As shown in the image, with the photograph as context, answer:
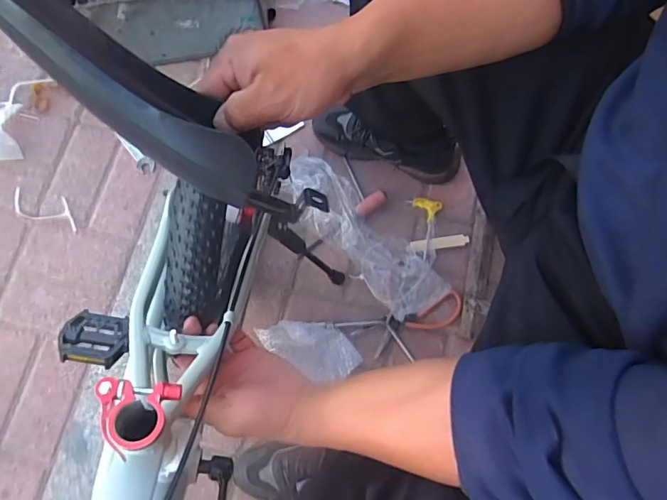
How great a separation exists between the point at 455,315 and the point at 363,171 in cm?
32.1

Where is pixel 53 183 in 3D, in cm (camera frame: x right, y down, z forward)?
(-54.3, -12.9, 90.5)

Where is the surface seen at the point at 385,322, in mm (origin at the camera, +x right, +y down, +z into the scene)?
(91, 127, 821)

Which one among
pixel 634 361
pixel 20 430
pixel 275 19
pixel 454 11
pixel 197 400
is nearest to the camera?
pixel 634 361

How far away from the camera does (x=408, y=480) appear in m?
0.393

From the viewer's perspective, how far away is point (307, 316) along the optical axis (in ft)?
2.726

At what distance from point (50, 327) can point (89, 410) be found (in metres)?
0.167

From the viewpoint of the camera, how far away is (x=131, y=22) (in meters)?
0.807

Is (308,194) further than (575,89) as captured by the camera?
No

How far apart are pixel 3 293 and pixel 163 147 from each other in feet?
2.394

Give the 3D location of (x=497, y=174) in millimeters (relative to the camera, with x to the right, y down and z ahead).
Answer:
(172, -79, 489)

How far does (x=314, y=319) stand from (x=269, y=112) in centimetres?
54.2

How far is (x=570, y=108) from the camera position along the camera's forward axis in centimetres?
44.4

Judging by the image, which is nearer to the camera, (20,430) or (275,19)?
(20,430)

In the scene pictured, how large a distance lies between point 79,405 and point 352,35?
0.769 m

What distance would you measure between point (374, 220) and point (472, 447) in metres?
0.572

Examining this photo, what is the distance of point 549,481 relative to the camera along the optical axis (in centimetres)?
29.6

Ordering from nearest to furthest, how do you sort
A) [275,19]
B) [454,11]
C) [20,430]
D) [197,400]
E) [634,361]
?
[634,361]
[454,11]
[197,400]
[20,430]
[275,19]

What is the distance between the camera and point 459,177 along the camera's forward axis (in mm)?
879

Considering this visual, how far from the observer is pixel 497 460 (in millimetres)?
322

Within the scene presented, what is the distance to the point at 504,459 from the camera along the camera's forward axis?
31.9cm

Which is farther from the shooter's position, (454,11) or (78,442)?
(78,442)

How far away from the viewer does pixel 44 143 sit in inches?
36.47
